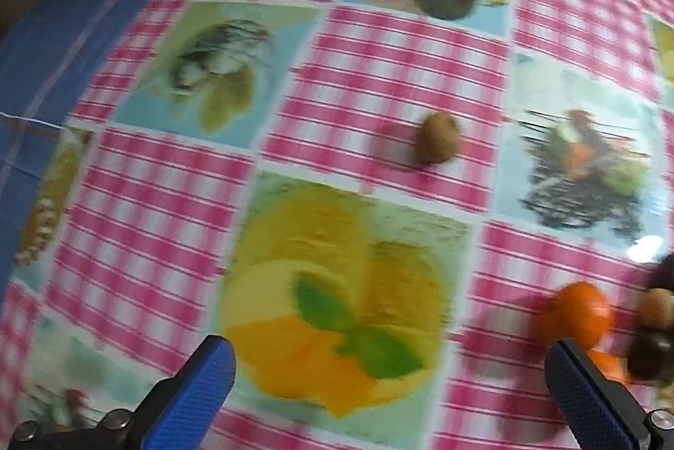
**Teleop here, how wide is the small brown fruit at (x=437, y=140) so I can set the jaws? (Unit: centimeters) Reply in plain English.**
It's about 2.1cm across.

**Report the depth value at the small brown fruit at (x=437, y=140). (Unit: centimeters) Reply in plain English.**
Roughly 17.6cm from the viewpoint.

